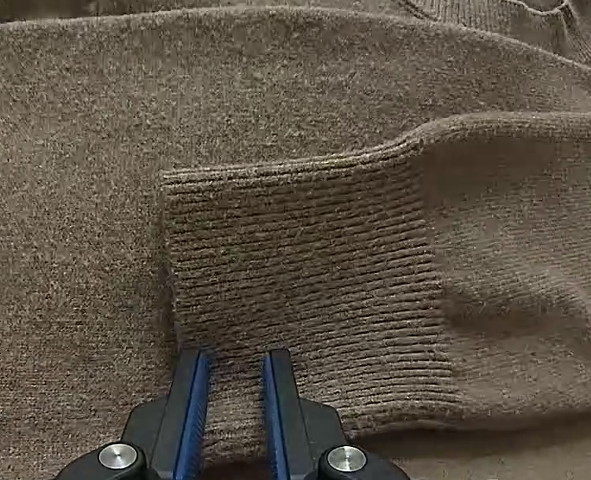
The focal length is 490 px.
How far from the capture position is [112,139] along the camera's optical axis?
12.7cm

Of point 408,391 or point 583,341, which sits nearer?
point 408,391

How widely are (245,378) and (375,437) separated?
0.145 ft

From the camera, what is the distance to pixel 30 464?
0.316 ft

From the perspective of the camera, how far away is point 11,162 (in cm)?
11.8

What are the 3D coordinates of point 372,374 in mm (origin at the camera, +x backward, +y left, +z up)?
(-128, -21, -36)

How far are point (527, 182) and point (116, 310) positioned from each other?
0.142 metres

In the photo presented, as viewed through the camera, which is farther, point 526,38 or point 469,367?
point 526,38

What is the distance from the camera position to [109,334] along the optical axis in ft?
0.371

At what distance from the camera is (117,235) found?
0.120 meters

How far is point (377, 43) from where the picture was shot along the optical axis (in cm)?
15.2

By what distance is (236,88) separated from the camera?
13.8 centimetres

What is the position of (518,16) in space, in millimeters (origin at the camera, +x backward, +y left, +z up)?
(-180, -99, 95)

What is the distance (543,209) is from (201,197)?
0.122 m

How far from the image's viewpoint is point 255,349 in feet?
0.396

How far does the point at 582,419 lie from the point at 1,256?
20.1cm

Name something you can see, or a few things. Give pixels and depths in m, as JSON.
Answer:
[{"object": "brown knit sweater", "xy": [14, 175], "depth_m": 0.117}]

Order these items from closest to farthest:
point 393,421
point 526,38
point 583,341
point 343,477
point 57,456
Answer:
point 343,477, point 57,456, point 393,421, point 583,341, point 526,38
